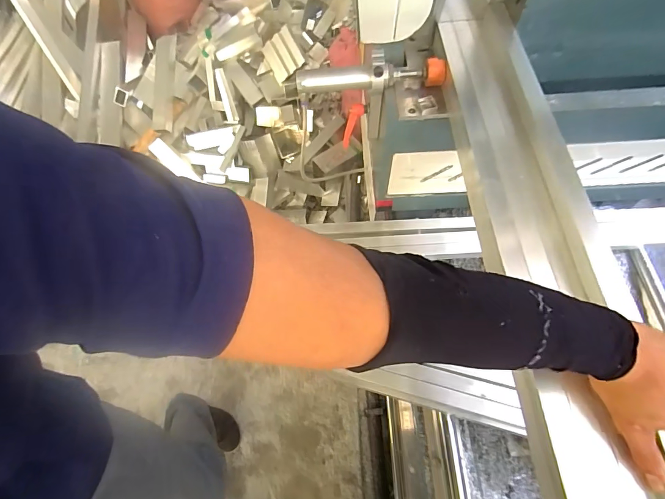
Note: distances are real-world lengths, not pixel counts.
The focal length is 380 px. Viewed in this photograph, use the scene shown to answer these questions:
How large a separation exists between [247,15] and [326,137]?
0.566 m

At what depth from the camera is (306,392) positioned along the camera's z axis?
4.135 feet

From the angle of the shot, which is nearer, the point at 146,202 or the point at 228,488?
the point at 146,202

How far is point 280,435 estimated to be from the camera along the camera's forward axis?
1.207 m

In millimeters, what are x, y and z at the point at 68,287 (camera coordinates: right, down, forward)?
(-87, 13, 121)

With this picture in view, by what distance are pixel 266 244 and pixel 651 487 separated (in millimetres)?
389

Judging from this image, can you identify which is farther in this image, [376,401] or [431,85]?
[376,401]

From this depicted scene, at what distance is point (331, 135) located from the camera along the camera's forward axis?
1.482m

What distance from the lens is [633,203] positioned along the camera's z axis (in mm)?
864

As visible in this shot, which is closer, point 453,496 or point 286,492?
point 453,496

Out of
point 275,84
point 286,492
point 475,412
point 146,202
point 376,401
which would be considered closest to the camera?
point 146,202

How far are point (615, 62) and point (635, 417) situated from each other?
29.30 inches

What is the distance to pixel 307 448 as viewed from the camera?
118.6cm

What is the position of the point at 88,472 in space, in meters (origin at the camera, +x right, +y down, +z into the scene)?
(-0.280, 0.255, 0.426)

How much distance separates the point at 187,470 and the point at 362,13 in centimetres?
77.2

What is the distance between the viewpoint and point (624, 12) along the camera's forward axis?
2.268 feet

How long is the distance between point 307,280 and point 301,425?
46.43 inches

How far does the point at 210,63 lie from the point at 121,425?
1.245m

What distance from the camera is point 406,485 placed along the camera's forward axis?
710 mm

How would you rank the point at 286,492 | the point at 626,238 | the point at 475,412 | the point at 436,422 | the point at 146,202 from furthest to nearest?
the point at 286,492, the point at 626,238, the point at 436,422, the point at 475,412, the point at 146,202

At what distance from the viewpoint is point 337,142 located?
149.0cm

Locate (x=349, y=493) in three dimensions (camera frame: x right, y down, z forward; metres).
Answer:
(0.046, 0.721, 1.130)

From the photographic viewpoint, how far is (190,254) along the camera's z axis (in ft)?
0.481
